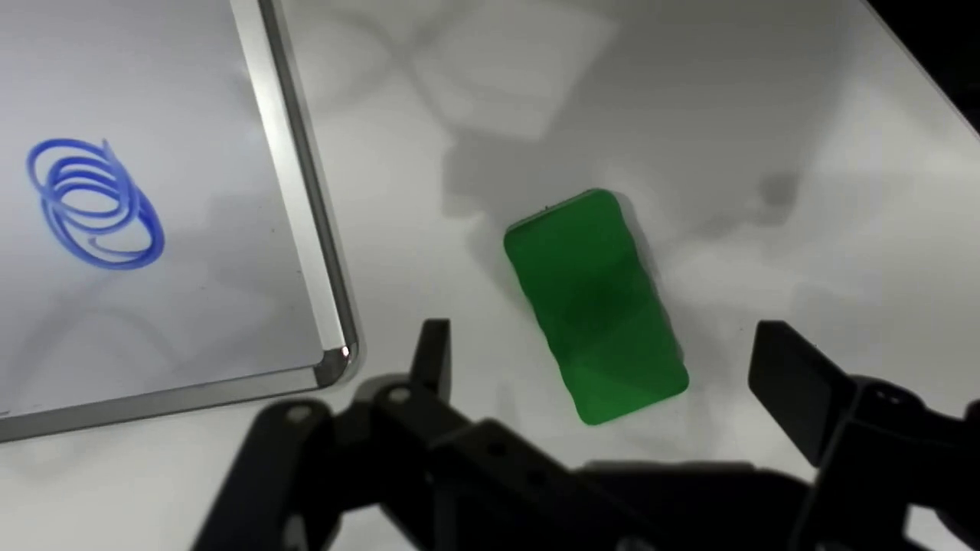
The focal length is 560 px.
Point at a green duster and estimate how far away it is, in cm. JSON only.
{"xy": [598, 307], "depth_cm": 25.9}
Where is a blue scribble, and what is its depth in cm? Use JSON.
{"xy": [99, 203], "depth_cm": 27.3}
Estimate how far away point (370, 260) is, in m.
0.276
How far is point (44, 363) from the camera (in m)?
0.293
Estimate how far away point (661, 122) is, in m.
0.256
